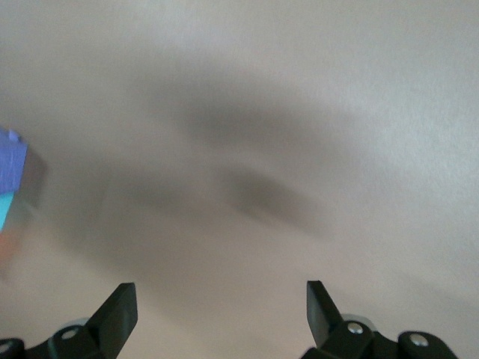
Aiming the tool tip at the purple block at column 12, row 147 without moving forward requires 22.8 centimeters to the left and 7.8 centimeters up.
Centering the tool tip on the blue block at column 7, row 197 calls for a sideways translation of 26.2 centimeters to the left.
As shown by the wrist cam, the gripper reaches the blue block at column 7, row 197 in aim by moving up.
